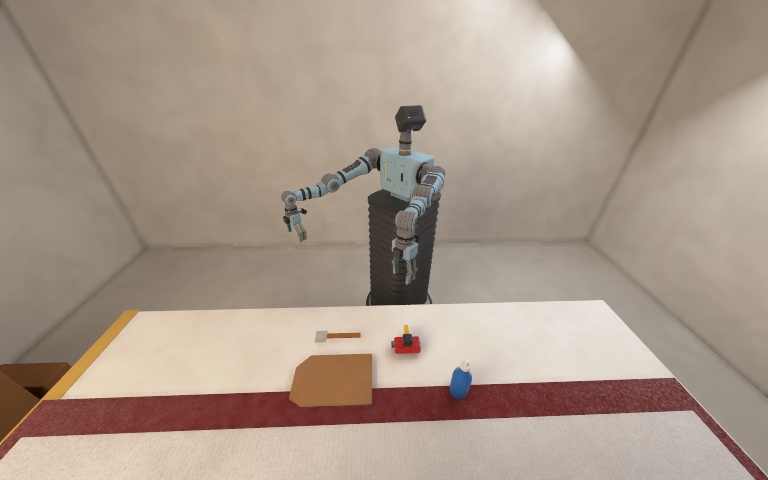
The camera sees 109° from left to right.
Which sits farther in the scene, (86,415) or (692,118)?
(692,118)

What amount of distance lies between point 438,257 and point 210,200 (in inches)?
94.24

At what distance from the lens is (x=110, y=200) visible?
2635 mm

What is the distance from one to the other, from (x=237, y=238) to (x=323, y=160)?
1343 mm

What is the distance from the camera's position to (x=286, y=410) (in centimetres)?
96.3

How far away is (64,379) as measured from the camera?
1.05 meters

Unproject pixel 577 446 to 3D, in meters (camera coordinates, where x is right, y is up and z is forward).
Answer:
(0.617, -0.658, 0.877)

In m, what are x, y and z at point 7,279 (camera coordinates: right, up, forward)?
(-2.583, -0.271, 1.887)

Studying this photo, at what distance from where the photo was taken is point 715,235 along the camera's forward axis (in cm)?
200.1

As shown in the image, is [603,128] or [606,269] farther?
[606,269]

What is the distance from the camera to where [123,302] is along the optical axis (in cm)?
237.4

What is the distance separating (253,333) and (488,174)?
243.2cm

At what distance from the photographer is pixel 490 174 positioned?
8.891 ft

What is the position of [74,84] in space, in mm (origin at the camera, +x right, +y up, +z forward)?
(-2426, 1219, 2156)

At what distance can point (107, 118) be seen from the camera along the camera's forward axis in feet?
7.54

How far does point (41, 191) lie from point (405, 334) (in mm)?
2949

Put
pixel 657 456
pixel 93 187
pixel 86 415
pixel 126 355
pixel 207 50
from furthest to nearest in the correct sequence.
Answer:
pixel 93 187, pixel 207 50, pixel 126 355, pixel 86 415, pixel 657 456

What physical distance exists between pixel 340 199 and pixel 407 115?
1640 millimetres

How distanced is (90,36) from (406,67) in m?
2.32

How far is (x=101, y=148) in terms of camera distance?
2431 mm

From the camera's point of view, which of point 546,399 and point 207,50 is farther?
point 207,50

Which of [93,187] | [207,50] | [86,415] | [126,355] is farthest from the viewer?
[93,187]

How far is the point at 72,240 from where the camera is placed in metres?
2.30
